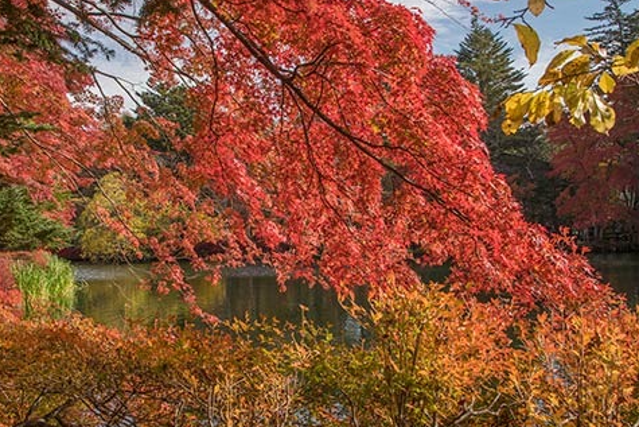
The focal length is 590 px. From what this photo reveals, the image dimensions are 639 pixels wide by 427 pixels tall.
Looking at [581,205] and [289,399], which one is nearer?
[289,399]

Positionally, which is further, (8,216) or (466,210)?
(8,216)

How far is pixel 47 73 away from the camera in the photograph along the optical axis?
20.2 feet

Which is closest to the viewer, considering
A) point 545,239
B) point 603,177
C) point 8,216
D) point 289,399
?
point 289,399

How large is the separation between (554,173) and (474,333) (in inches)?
897

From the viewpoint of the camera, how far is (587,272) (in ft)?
11.8

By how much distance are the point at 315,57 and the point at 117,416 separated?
6.64 ft

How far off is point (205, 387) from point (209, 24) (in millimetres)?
2418

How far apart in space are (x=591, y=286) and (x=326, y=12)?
2.01m

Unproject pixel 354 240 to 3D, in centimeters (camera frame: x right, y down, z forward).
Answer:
(22, 17, 379)

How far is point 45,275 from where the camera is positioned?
1248 centimetres

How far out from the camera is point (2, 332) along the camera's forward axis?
13.3ft

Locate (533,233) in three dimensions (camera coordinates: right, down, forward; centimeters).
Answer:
(117, 11, 325)

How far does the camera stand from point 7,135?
10.3 ft

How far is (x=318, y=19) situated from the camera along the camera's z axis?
297 cm

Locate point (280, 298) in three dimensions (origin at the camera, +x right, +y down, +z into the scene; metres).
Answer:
(-1.03, 2.23, 15.61)

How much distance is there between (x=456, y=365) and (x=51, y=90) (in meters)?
5.07

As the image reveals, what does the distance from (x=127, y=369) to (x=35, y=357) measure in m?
0.69

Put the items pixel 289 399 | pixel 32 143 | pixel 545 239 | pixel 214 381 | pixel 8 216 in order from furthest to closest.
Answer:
pixel 8 216 → pixel 32 143 → pixel 545 239 → pixel 214 381 → pixel 289 399

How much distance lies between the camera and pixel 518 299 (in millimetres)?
3445

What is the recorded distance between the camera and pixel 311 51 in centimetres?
319

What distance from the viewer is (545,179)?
2654 cm
